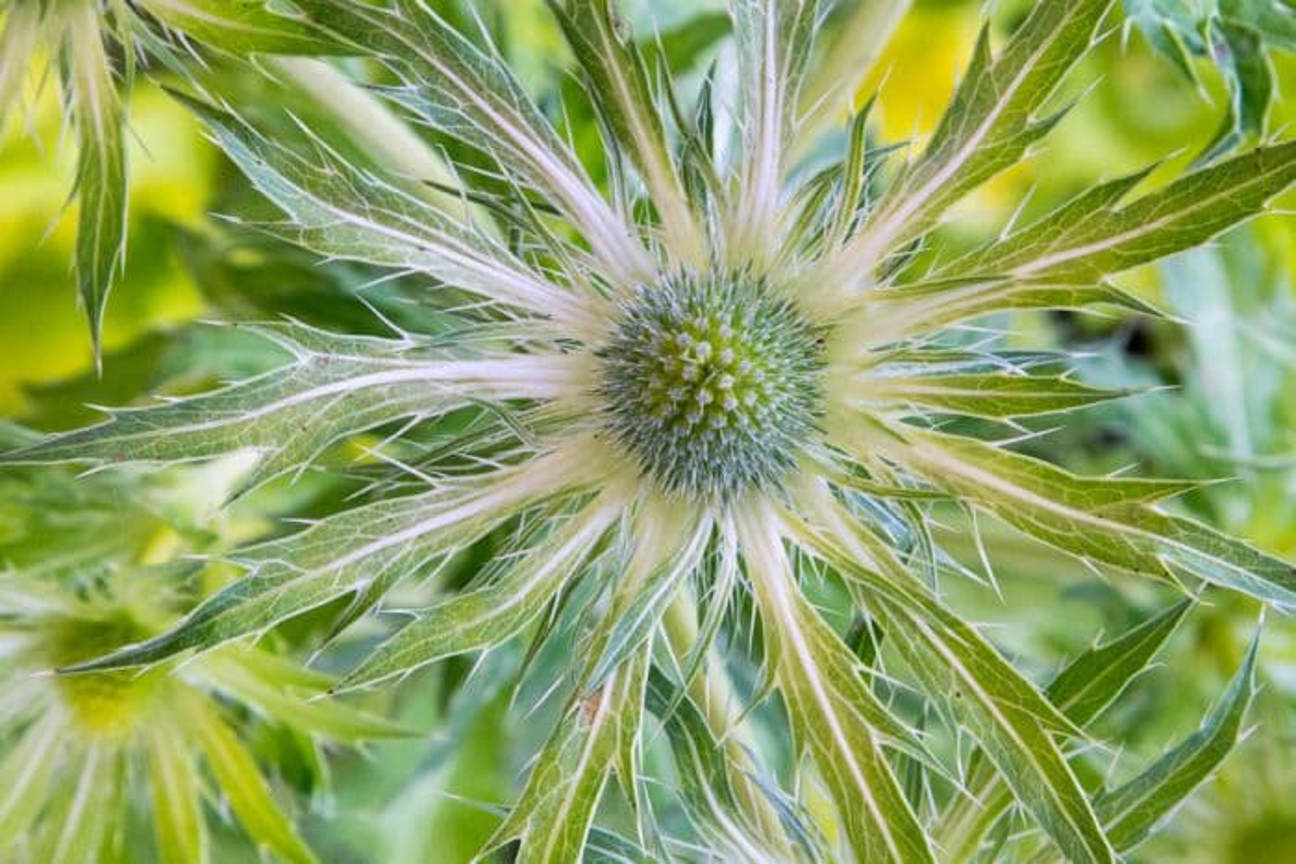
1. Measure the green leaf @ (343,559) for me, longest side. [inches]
1.9 inches
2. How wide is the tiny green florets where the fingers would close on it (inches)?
0.9 inches
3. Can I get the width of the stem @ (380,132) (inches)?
0.2 inches
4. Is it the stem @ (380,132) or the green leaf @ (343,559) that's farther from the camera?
the stem
